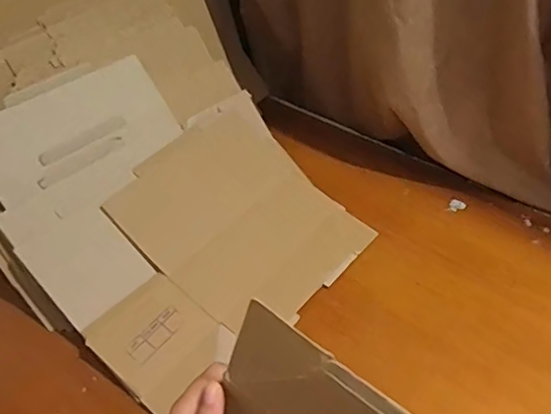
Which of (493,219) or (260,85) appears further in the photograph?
(260,85)

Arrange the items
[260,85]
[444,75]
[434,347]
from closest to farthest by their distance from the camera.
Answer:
1. [434,347]
2. [444,75]
3. [260,85]

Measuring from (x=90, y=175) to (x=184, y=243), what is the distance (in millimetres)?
161

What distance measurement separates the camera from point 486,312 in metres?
0.72

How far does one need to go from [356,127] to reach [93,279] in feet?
1.72

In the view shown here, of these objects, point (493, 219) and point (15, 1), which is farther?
point (493, 219)

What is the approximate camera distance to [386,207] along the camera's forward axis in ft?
2.87

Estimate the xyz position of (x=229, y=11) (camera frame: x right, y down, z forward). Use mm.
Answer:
(-91, -388, 1086)

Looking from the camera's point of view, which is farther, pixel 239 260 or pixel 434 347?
pixel 239 260

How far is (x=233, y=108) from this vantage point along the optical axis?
88.7 cm

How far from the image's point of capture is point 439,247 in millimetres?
818

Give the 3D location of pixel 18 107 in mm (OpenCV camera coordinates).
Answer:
(-345, -133, 749)

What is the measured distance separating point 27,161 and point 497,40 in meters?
0.64

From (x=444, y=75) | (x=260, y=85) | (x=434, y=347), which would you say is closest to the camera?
(x=434, y=347)

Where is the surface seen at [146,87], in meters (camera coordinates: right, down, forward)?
(-0.193, -0.180, 0.828)

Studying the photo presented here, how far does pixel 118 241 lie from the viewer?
30.04 inches

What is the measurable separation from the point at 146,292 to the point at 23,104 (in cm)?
30.2

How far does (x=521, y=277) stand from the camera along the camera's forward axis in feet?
2.50

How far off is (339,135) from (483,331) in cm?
52.0

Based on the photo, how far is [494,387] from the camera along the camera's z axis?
0.65 meters

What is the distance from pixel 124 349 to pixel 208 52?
18.69 inches

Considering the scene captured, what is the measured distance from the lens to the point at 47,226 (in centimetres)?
73.0

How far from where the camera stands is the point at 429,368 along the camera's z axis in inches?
26.83
